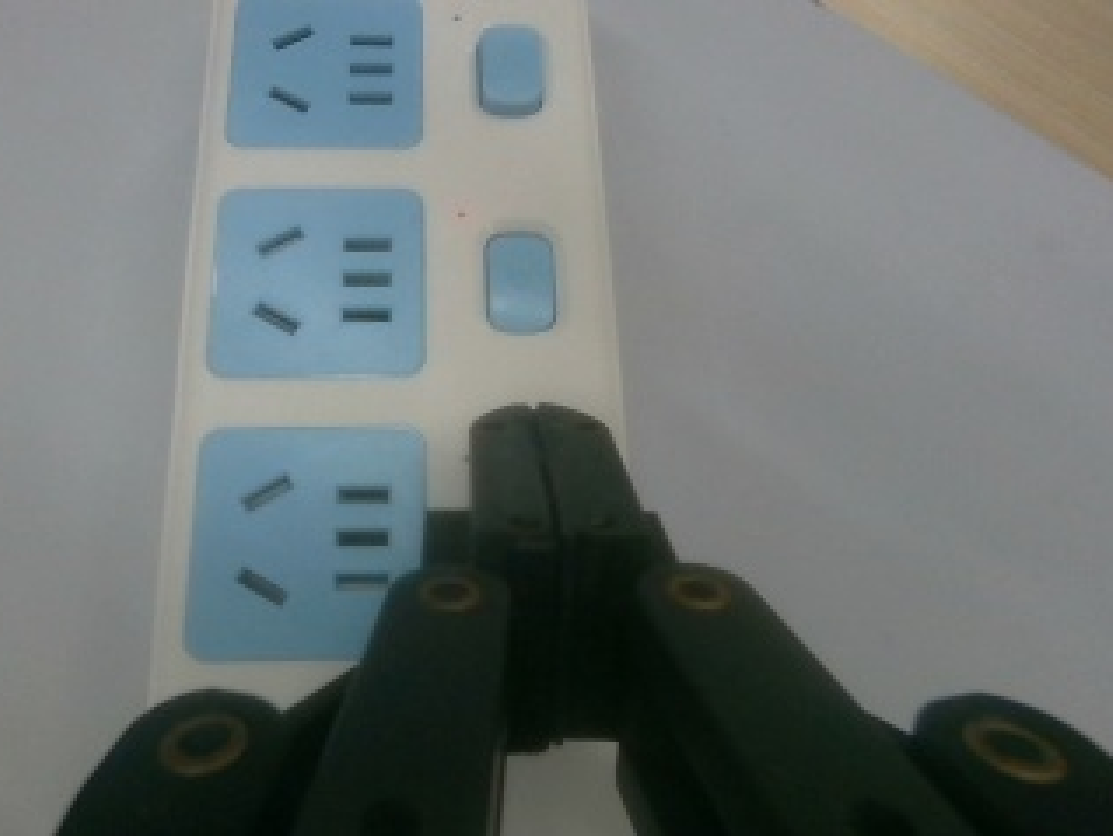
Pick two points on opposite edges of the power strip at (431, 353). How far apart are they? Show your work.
Actual span ≈ 7.0 cm
Edges: (185, 337), (618, 366)
Apparent span = √((618 − 185)² + (366 − 337)²) = 434 px
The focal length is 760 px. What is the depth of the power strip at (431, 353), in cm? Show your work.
Depth = focal length × actual span / apparent span = 760 × 7.0 / 434 = 12.3 cm
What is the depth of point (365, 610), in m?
0.110
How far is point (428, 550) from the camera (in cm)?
9.0
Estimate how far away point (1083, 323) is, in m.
0.164
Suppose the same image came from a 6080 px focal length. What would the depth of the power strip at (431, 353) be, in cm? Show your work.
Depth = focal length × actual span / apparent span = 6080 × 7.0 / 434 = 98.1 cm
